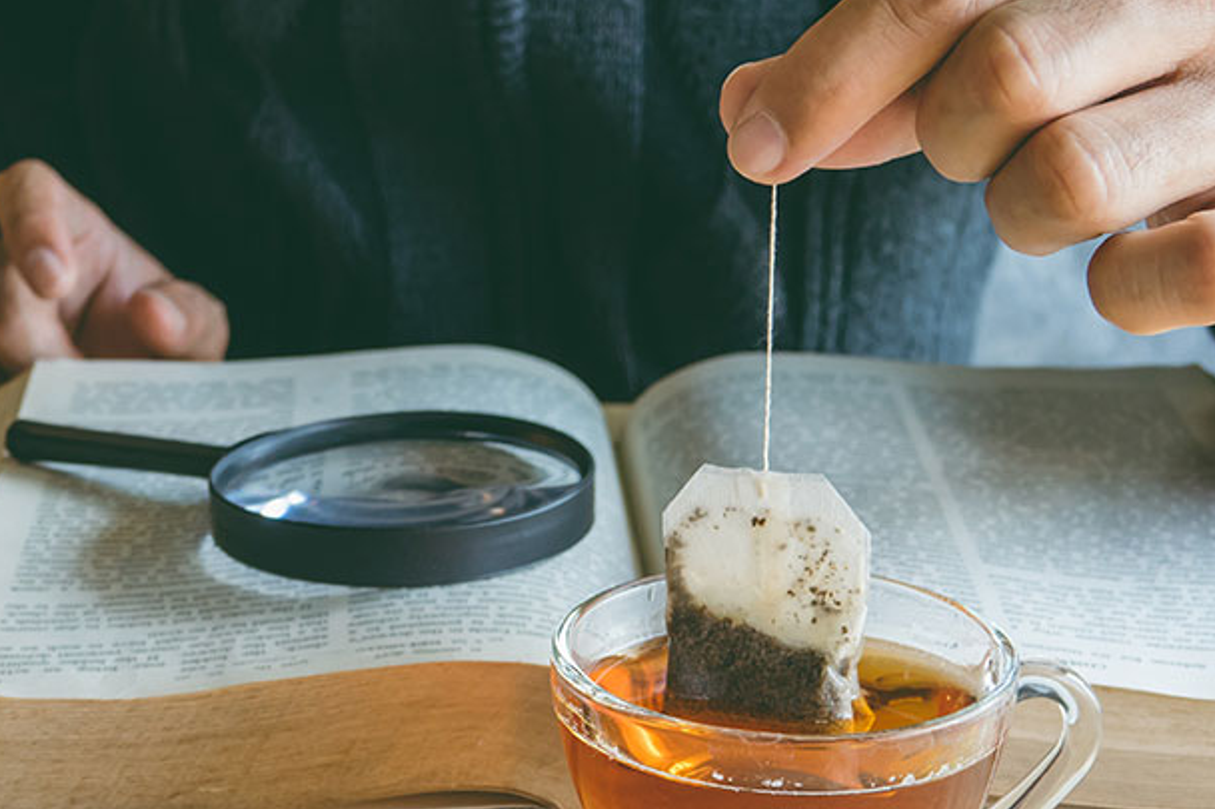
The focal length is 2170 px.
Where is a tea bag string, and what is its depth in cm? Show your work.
Position in the image: (770, 332)
Edges: (764, 470), (774, 186)
Size in the image = √((774 - 764)² + (470 - 186)²) = 284 px
Real size ≈ 5.3 cm
Depth = focal length · real size / size in the image = 2170 · 5.3 / 284 = 40.5 cm
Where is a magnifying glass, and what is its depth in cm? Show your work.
Position in the image: (366, 490)
Edges: (6, 450), (590, 510)
Size in the image = √((590 - 6)² + (510 - 450)²) = 587 px
Real size ≈ 15.3 cm
Depth = focal length · real size / size in the image = 2170 · 15.3 / 587 = 56.6 cm
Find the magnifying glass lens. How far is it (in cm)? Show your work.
Position in the image: (402, 482)
Edges: (218, 490), (578, 474)
Size in the image = √((578 - 218)² + (490 - 474)²) = 360 px
Real size ≈ 9.5 cm
Depth = focal length · real size / size in the image = 2170 · 9.5 / 360 = 57.3 cm
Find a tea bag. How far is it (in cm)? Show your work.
Position in the image: (764, 598)
Edges: (750, 470), (776, 722)
Size in the image = √((776 - 750)² + (722 - 470)²) = 253 px
Real size ≈ 4.8 cm
Depth = focal length · real size / size in the image = 2170 · 4.8 / 253 = 41.2 cm
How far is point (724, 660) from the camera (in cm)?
41.4
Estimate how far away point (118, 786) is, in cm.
45.4
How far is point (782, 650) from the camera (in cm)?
40.9
